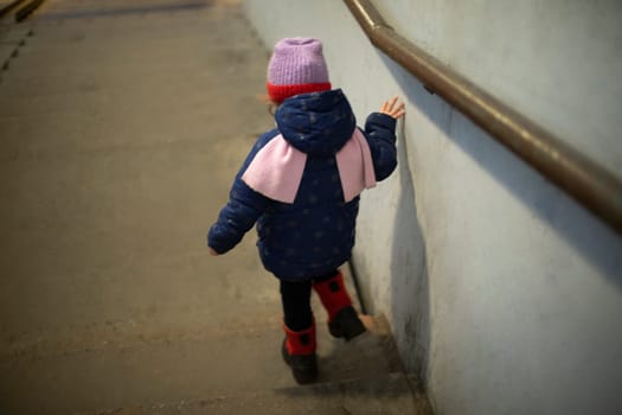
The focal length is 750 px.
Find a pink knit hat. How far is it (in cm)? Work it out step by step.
Pixel: (296, 69)
Opposite edges: (270, 97), (321, 44)
Span in pixels = sqrt((321 - 270)^2 + (97 - 44)^2) = 74 px
True span: about 17.3 cm
Distance from the camera = focal length * true span / span in pixels = 750 * 17.3 / 74 = 175.3 cm
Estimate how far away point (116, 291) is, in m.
2.593
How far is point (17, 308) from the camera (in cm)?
249.2
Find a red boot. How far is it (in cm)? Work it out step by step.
Pixel: (339, 308)
Opposite edges: (326, 280), (352, 338)
Span in pixels = sqrt((352 - 326)^2 + (338 - 280)^2) = 64 px
True span: about 18.7 cm
Distance from the camera = focal length * true span / span in pixels = 750 * 18.7 / 64 = 219.1 cm
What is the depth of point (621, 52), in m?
1.175
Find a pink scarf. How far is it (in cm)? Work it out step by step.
Pixel: (292, 163)
Opposite edges: (242, 176), (372, 164)
Span in pixels = sqrt((372 - 242)^2 + (176 - 164)^2) = 131 px
True span: about 31.0 cm
Distance from the camera = focal length * true span / span in pixels = 750 * 31.0 / 131 = 177.5 cm
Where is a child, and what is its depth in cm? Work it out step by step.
Pixel: (308, 195)
Opposite edges: (299, 382), (318, 40)
Span in pixels = sqrt((318 - 299)^2 + (382 - 40)^2) = 343 px
True span: about 83.7 cm
Distance from the camera = focal length * true span / span in pixels = 750 * 83.7 / 343 = 183.0 cm
